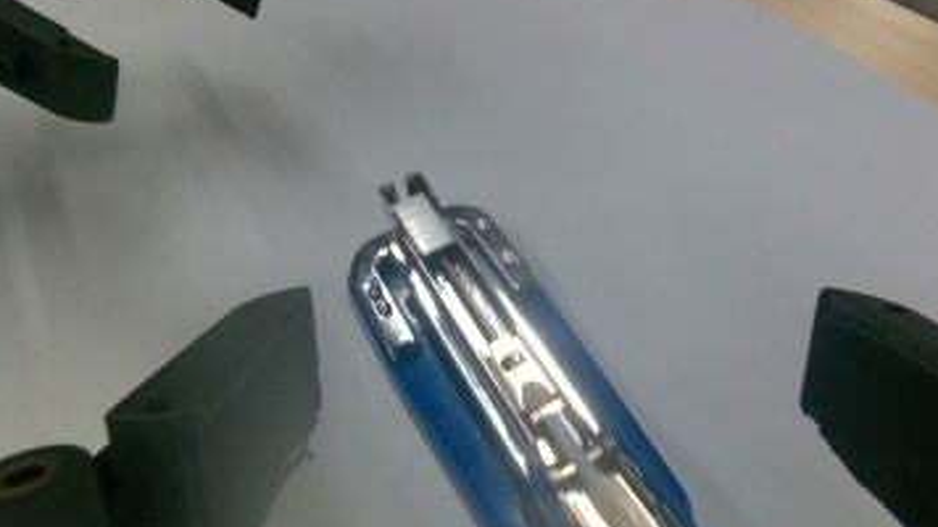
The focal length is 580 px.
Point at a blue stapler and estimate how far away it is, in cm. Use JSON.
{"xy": [567, 483], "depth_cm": 13.3}
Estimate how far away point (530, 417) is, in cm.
14.5
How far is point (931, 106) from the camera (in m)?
0.26
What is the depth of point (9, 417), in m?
0.18
